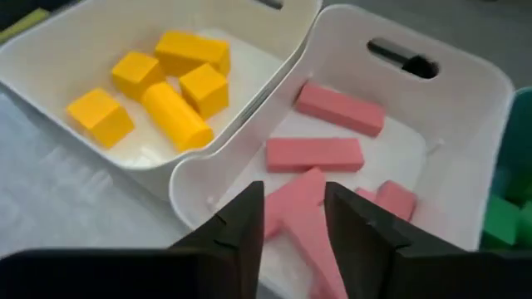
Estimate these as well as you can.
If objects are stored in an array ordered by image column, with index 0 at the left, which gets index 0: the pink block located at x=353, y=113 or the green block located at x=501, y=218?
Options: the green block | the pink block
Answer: the pink block
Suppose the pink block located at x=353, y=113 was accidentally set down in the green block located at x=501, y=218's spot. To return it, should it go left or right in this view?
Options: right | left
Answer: left
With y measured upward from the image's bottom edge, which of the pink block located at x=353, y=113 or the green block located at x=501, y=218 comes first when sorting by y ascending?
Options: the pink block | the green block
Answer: the green block
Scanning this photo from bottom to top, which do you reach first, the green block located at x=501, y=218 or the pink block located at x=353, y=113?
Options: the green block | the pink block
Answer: the green block
